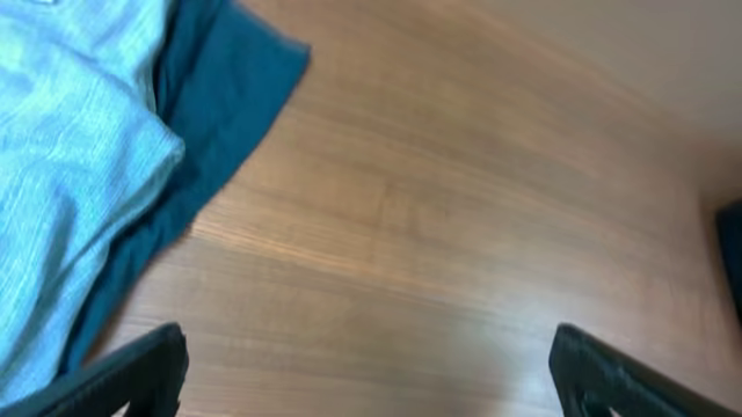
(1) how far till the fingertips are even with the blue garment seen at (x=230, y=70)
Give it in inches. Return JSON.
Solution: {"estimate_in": 10.9}
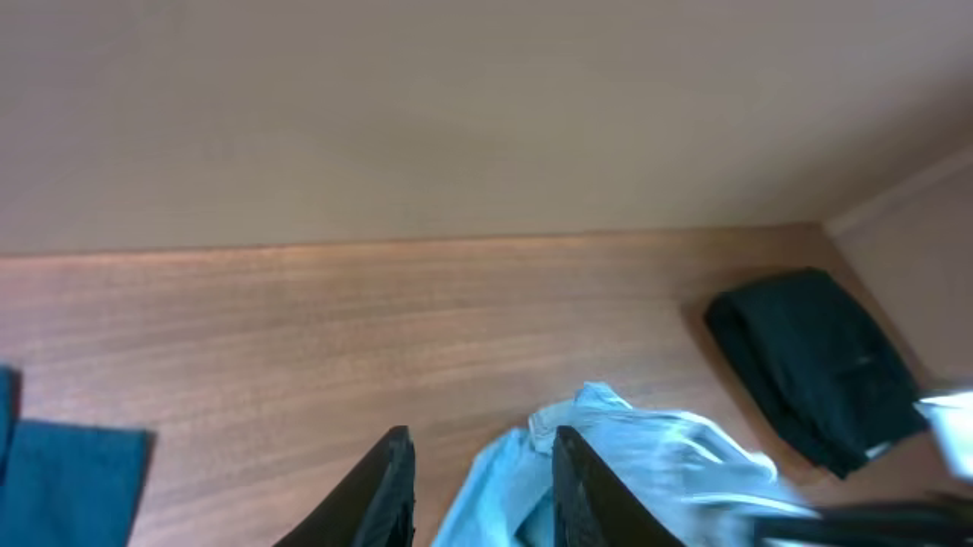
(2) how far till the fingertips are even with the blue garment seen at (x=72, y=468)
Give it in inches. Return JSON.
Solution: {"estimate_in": 7.6}
